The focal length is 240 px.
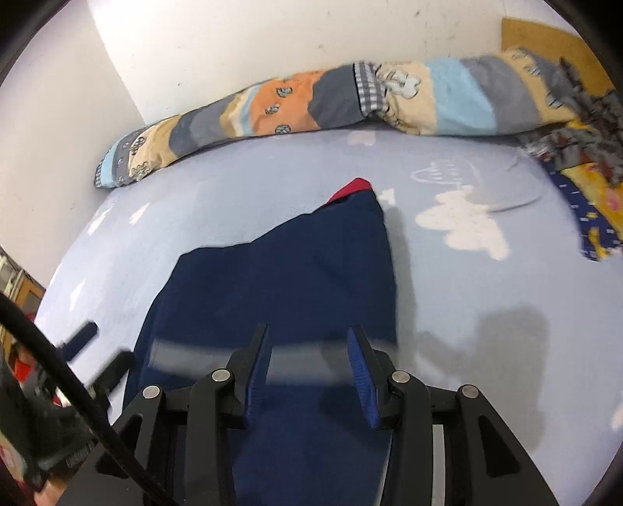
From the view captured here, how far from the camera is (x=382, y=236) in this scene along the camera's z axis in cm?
21.8

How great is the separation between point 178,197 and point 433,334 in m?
0.58

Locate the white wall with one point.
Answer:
[253, 39]

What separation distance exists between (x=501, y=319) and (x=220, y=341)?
27.6 centimetres

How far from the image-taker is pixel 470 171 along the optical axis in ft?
1.03

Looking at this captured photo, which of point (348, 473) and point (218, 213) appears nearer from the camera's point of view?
point (348, 473)

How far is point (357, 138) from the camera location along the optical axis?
0.46m

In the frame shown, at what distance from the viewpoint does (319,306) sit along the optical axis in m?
0.19

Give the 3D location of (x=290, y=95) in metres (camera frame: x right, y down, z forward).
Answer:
(-0.044, -0.433, 0.484)

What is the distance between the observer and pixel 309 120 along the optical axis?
0.49m

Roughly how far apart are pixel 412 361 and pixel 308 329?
10.1 cm

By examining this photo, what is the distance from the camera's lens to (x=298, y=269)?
21.2 centimetres

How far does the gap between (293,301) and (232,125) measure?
57.2 centimetres

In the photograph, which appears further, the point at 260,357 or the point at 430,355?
the point at 430,355

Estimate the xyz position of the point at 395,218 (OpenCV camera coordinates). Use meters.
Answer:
(0.113, -0.065, 0.293)

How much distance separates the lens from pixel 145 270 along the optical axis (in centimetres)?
36.6

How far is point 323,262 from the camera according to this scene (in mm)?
209

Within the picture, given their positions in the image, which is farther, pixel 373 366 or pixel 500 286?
pixel 500 286
